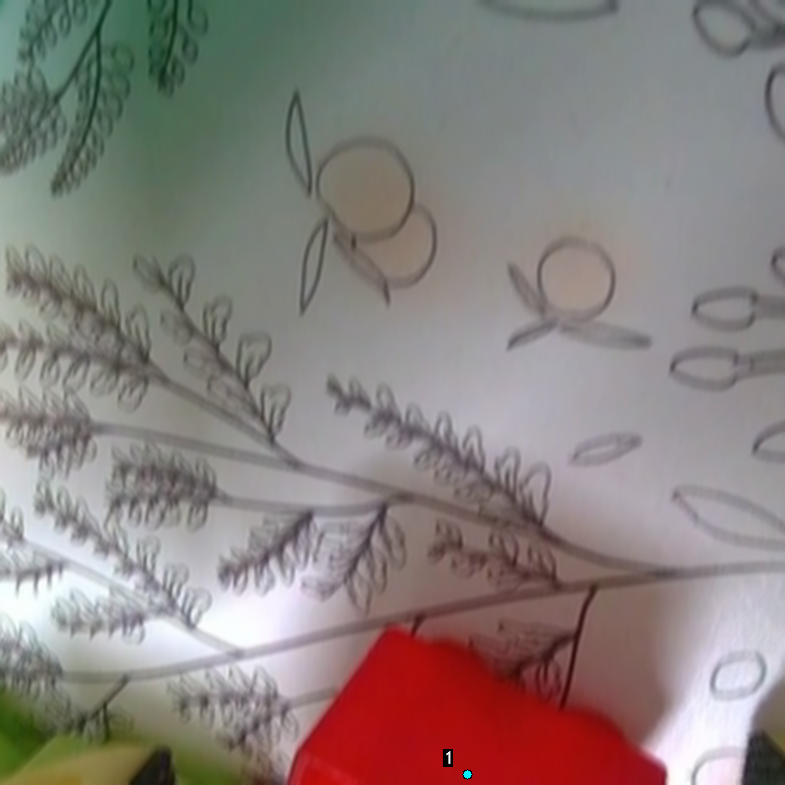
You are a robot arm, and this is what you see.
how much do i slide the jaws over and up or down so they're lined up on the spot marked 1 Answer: 0.0 cm to the right; 0.7 cm up
